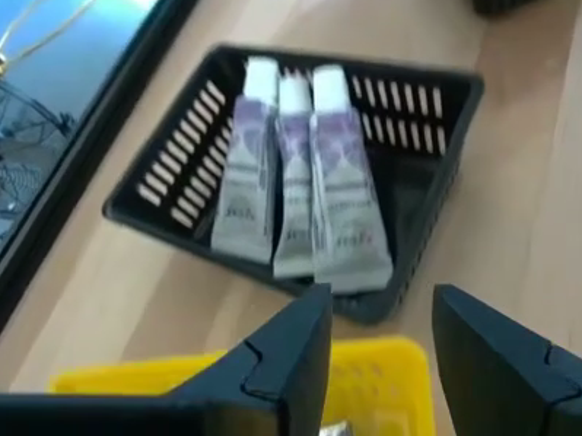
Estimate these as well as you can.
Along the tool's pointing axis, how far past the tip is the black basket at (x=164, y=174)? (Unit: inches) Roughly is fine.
Approximately 6in.

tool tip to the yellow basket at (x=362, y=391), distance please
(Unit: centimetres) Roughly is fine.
About 7cm straight-line.

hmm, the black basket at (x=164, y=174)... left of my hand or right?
Left, that's it.

